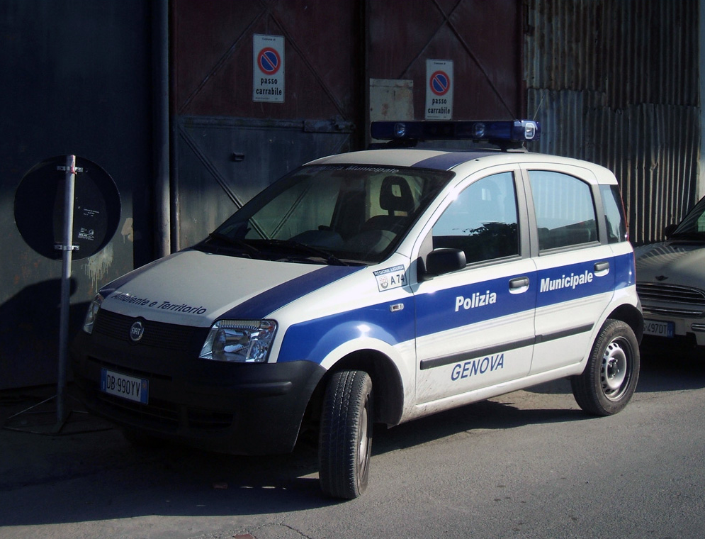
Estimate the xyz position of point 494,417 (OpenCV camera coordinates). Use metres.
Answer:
(1.05, 1.10, 6.43)

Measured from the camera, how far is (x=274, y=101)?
27.7 feet

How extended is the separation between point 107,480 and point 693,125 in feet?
36.2

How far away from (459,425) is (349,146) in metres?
3.84

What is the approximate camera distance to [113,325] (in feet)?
15.8

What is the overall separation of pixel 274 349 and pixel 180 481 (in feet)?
3.96

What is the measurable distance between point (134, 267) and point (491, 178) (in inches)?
140

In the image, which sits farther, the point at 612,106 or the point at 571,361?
the point at 612,106

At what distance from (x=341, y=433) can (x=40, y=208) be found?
291 centimetres

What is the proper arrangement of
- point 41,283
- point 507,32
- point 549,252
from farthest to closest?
point 507,32 > point 41,283 > point 549,252

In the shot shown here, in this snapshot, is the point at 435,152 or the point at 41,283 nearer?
the point at 435,152

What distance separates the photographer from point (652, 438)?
233 inches

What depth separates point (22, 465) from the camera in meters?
5.24

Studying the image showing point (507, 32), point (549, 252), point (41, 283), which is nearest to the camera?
point (549, 252)

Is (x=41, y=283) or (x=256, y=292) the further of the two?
(x=41, y=283)

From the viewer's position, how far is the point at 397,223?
5216 mm

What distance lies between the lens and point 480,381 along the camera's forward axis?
542cm

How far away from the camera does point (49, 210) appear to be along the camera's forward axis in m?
6.02

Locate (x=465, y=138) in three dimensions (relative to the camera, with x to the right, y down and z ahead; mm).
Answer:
(811, -935, 6195)

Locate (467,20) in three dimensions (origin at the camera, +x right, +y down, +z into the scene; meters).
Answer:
(1.32, -2.87, 10.00)

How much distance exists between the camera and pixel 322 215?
5.71 meters

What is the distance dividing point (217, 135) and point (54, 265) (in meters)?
1.96

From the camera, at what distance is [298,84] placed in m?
8.60
